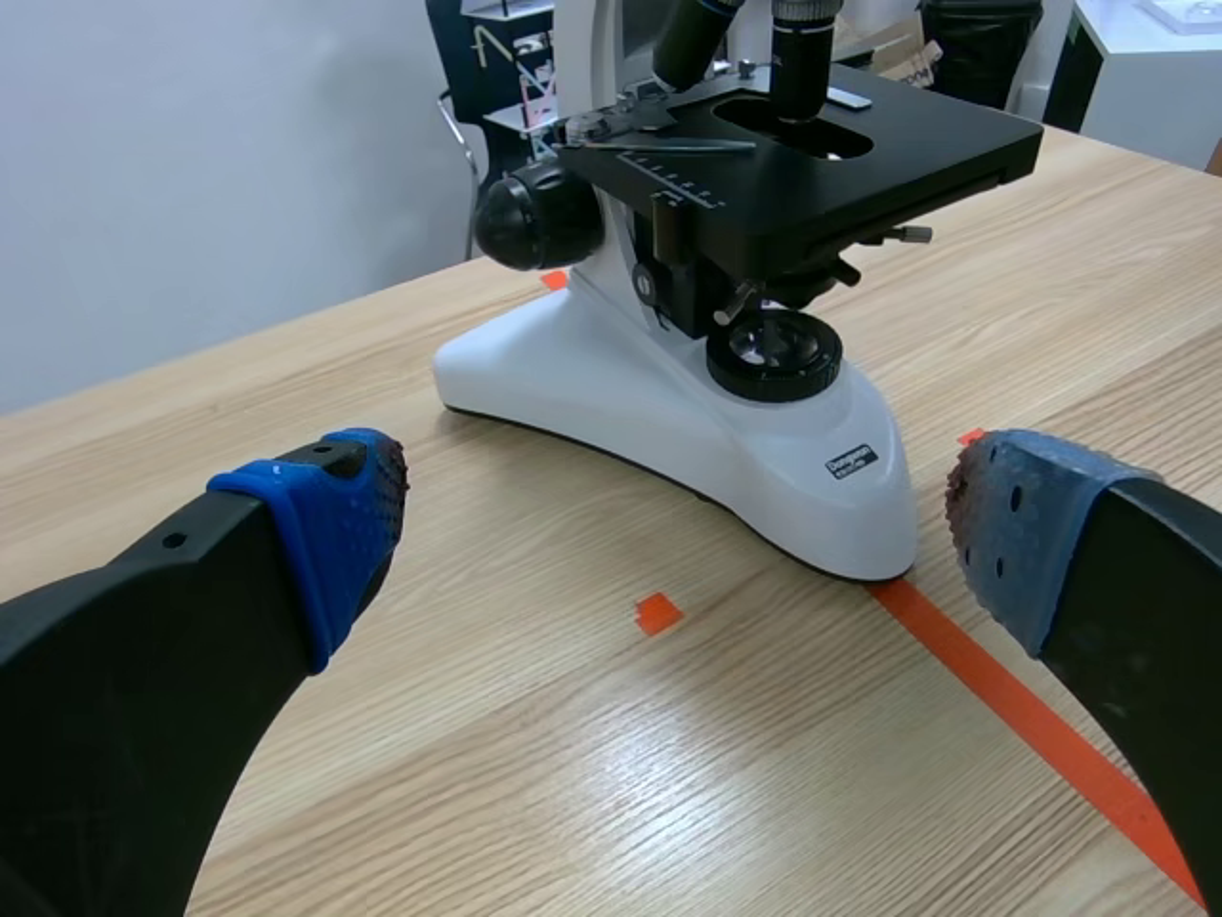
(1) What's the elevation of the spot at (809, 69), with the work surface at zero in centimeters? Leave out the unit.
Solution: 21.0
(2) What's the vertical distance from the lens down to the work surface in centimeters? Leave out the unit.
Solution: 29.5
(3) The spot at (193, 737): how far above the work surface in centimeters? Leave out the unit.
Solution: 22.5
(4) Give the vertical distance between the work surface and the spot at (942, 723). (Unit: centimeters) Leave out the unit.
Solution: 0.0
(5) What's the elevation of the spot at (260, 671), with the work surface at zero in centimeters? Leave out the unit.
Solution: 22.0
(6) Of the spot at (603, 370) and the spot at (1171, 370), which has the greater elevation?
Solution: spot at (603, 370)
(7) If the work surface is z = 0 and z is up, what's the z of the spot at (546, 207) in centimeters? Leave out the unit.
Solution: 14.1
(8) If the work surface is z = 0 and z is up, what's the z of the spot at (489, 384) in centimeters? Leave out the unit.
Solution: 4.1
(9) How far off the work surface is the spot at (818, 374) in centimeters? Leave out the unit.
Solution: 8.3
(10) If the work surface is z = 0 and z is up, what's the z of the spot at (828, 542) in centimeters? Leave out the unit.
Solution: 3.2
